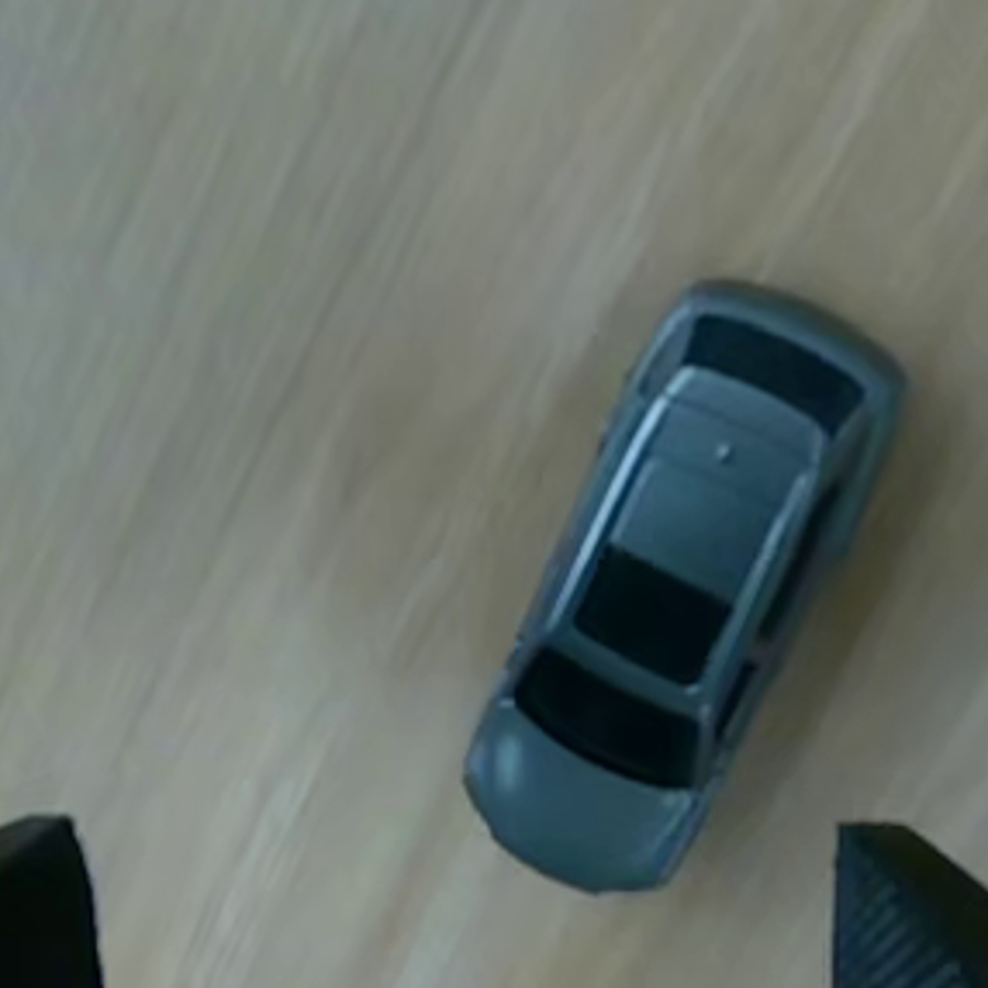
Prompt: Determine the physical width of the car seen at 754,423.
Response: Looks like 2.6cm.

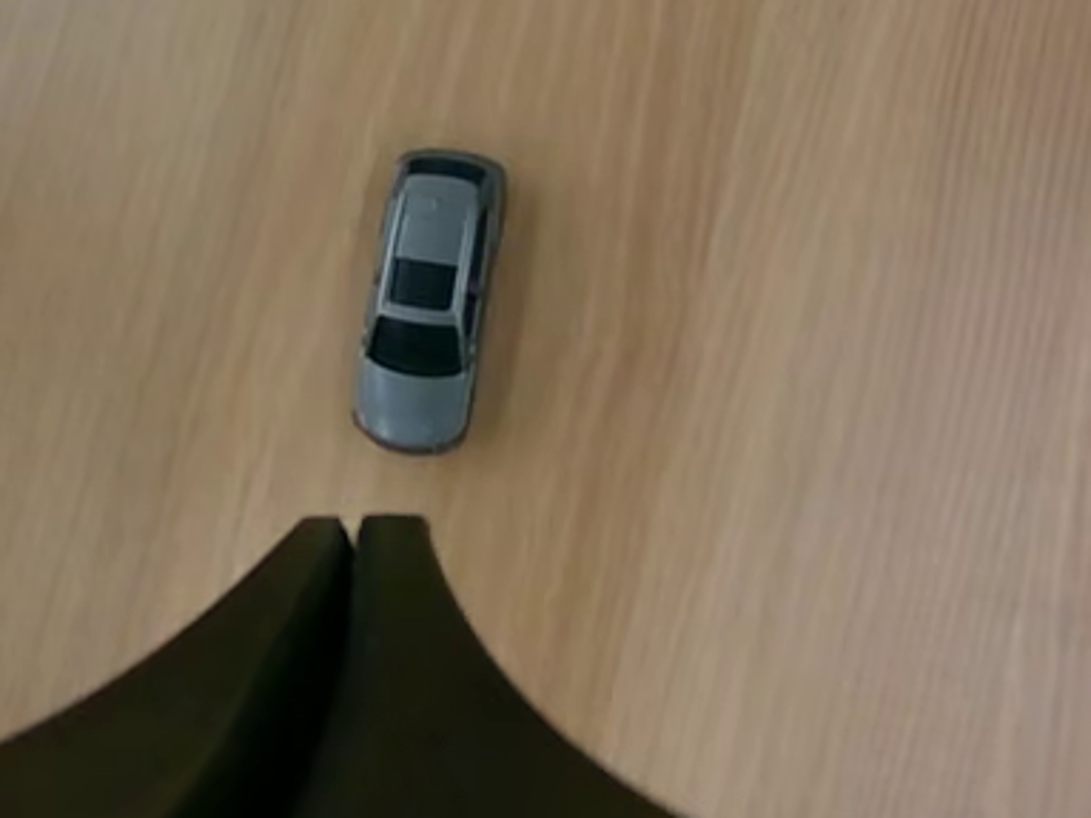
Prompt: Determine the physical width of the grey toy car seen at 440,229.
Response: Looks like 2.4cm.

